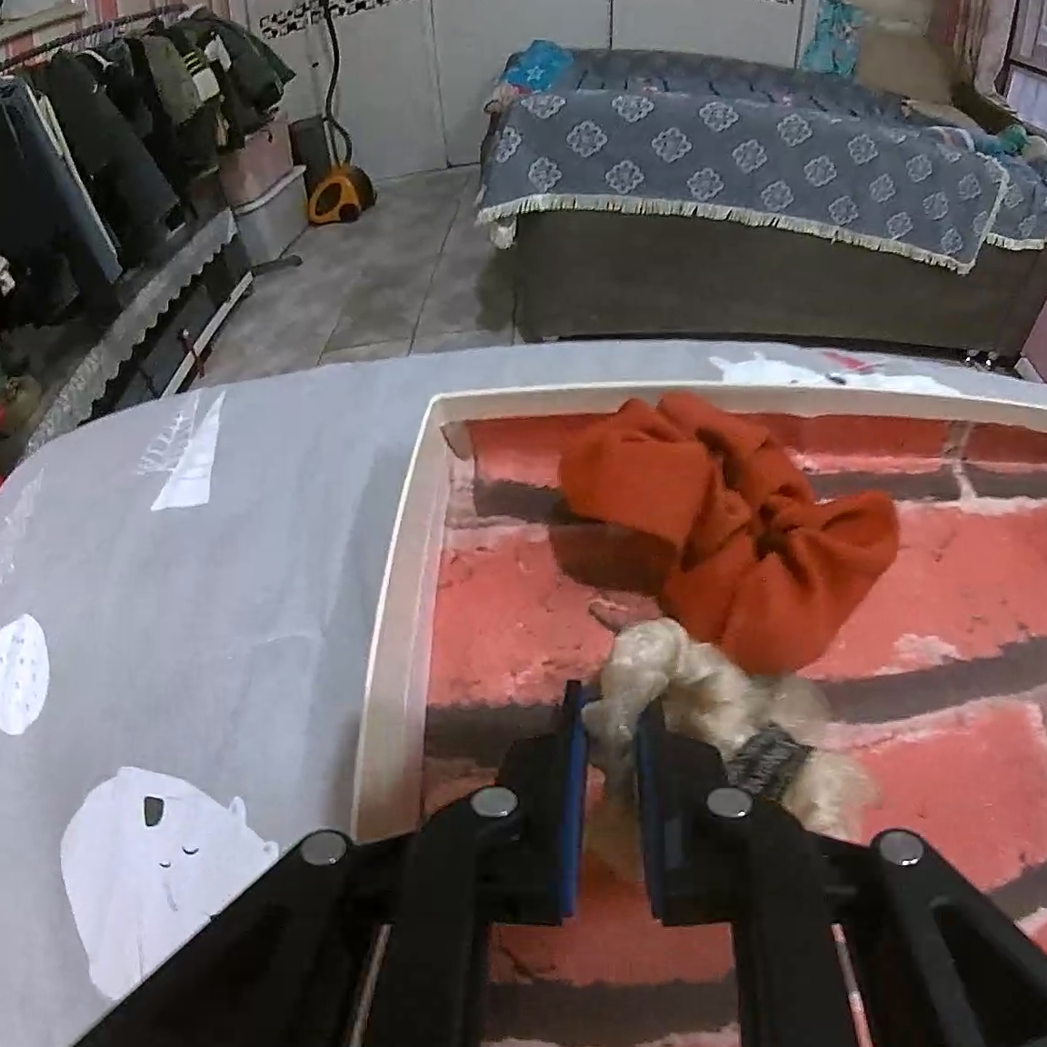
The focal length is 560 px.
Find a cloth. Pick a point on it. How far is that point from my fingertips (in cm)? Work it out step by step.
Where the fingertips would meet: pixel (606, 694), depth: about 13.1 cm
Cloth: pixel (765, 573), depth: about 13.9 cm
Forward = object depth - fingertip depth = 13.9 - 13.1 = 0.8 cm
Right of the fingertips: about 4.1 cm
Down from the fingertips: about -2.9 cm
Straight-line distance = sqrt(forward^2 + right^2 + down^2) = sqrt(0.8^2 + 4.1^2 + (-2.9)^2) = 5.1 cm
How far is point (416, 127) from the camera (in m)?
2.297
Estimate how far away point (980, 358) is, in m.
1.542
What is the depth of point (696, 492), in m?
0.144
